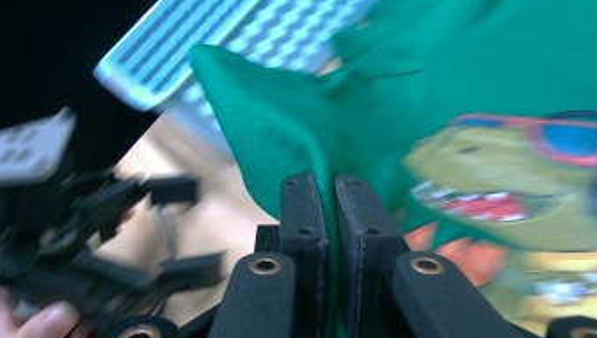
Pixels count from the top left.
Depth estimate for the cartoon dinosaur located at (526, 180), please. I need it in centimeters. 18 cm
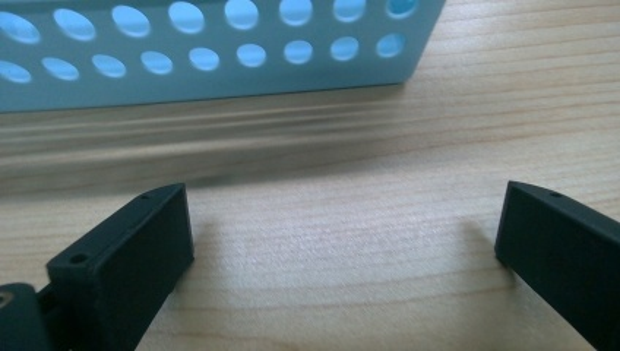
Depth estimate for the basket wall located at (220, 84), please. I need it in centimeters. 11 cm
